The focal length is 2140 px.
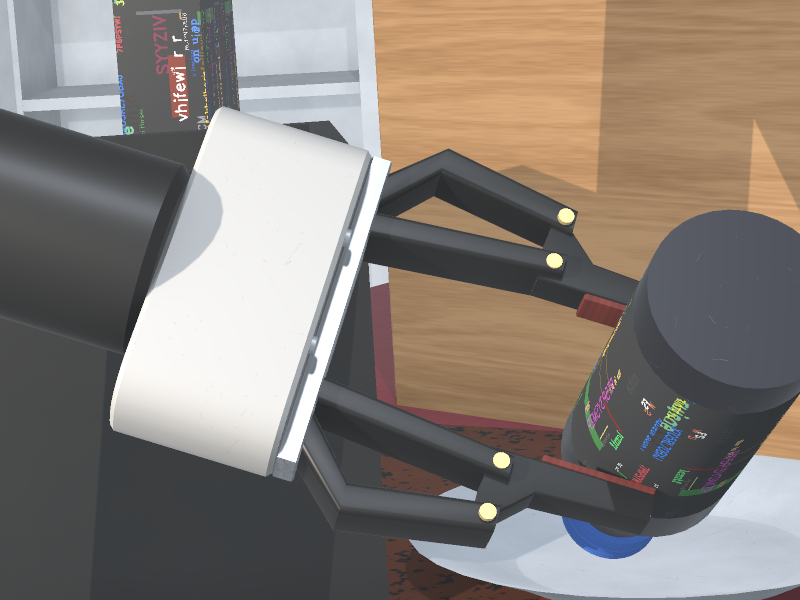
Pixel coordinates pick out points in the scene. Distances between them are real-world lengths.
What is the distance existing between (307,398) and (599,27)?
0.762m

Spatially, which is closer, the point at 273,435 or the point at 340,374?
the point at 273,435

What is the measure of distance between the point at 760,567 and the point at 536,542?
0.403 feet

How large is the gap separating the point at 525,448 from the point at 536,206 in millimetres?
726

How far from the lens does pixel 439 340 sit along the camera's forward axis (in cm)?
141.8

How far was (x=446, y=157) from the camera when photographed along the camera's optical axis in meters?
0.603

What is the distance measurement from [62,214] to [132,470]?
0.430 metres

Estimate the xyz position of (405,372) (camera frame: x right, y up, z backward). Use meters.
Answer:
(0.004, -0.049, -1.444)

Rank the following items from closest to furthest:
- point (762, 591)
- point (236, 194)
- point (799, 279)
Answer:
point (799, 279) < point (236, 194) < point (762, 591)

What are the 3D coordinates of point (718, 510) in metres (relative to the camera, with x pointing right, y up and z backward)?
(0.170, -0.112, -1.138)

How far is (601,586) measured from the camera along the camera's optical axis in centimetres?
102.8

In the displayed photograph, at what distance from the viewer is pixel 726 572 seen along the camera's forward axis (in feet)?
3.405

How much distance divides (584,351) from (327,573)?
0.389 meters

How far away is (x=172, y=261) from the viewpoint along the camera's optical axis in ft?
1.856

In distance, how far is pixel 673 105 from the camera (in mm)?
1262

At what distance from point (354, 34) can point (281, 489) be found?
5.904 ft

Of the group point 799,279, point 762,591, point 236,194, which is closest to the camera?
point 799,279

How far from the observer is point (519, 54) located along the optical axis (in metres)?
1.332

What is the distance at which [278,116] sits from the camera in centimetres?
275.6

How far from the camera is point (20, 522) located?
97.2 cm

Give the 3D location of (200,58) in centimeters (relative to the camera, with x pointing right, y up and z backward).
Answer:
(-13.0, 15.7, -138.8)
